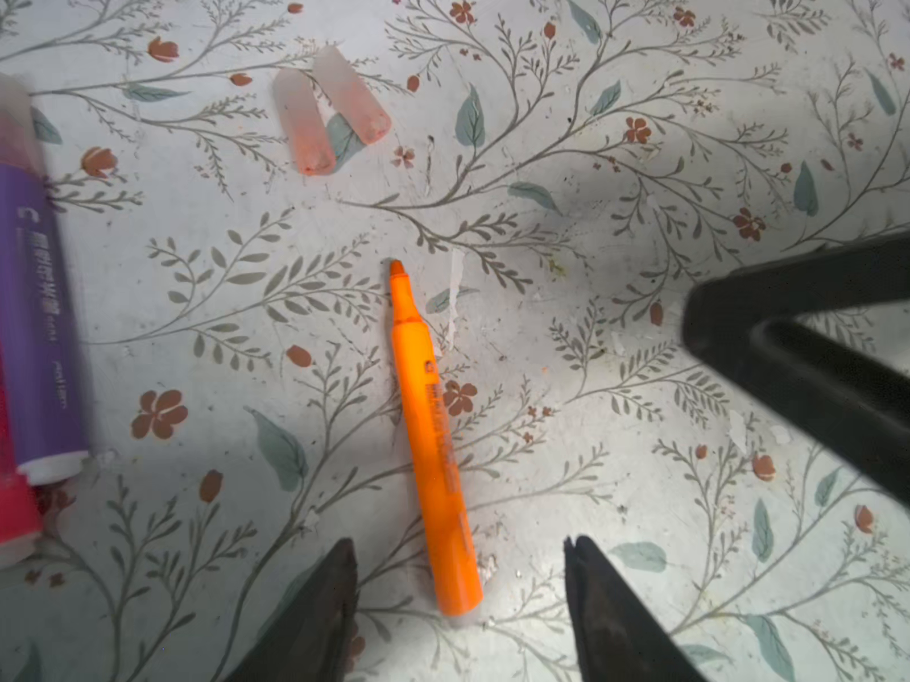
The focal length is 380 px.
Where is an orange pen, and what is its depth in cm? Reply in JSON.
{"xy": [451, 552], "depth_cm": 13.1}
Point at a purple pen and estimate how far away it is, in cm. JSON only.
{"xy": [38, 339], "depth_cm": 11.9}
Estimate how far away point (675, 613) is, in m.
0.153
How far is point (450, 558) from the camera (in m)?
0.131
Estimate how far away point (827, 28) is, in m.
0.252
